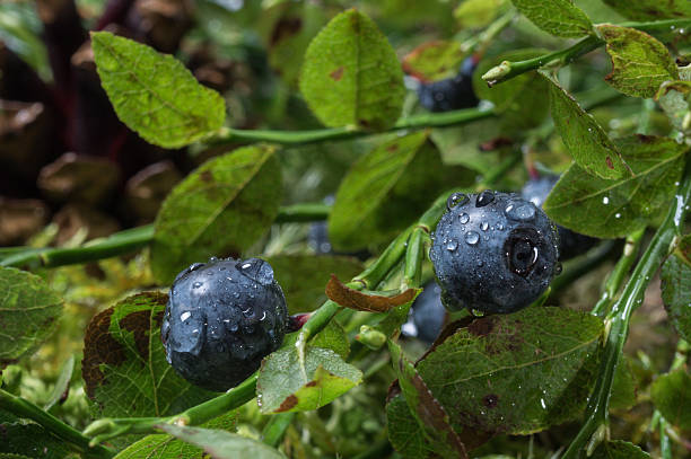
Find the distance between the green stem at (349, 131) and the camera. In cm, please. The range from the camera to the green stem at (349, 131) is 8.6 centimetres.
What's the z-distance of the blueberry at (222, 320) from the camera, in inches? The distance between the lens and the blueberry at (222, 320) is 2.4 inches.
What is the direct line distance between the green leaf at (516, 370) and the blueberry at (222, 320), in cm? The vector from the green leaf at (516, 370) to the blueberry at (222, 320) has a length of 2.0 centimetres.
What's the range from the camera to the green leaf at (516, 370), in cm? Seen from the camera, the green leaf at (516, 370) lies at a depth of 6.5 centimetres.
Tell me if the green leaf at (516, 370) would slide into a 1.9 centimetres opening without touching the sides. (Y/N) Y.
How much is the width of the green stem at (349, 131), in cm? The real width of the green stem at (349, 131) is roughly 0.1 centimetres.
